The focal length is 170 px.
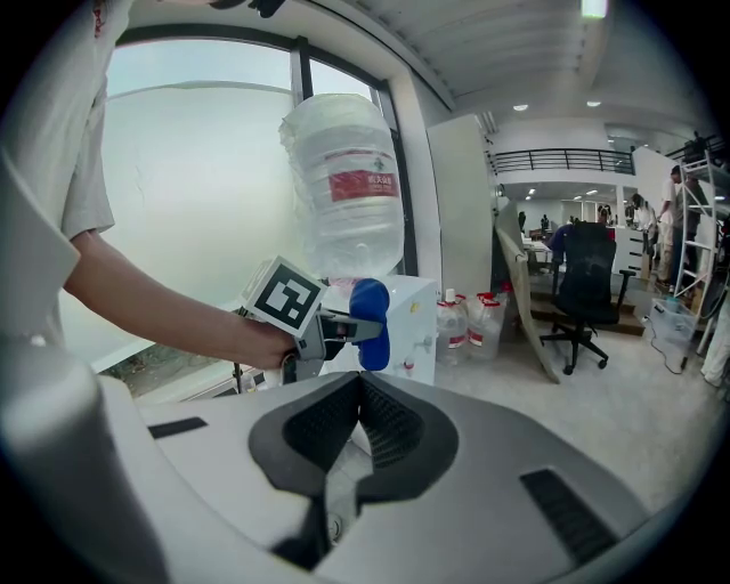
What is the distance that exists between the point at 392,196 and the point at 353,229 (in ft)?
0.411

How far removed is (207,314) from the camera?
0.478 feet

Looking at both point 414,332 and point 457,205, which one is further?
point 457,205

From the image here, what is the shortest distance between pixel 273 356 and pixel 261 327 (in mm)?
38

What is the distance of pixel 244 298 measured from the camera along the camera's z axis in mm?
167

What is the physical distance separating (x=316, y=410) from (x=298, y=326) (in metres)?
0.115

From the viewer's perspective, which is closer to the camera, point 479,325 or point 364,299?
point 364,299

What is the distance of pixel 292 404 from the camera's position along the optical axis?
0.217 ft

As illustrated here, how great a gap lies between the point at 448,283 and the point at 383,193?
4.280 feet

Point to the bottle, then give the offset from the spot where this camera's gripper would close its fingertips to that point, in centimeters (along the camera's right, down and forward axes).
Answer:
[348, 181], offset (-2.4, -26.4, 19.7)

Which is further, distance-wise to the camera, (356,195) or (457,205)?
(457,205)

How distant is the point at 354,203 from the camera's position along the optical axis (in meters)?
0.318

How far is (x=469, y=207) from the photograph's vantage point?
3.690ft

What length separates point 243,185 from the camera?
2.144ft

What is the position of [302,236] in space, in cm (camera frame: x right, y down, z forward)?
(-14.2, -12.3, 37.6)

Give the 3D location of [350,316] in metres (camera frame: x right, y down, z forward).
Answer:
(-0.022, 0.042, 0.270)

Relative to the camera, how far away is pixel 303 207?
1.157ft

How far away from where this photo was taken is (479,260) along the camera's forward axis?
3.904ft
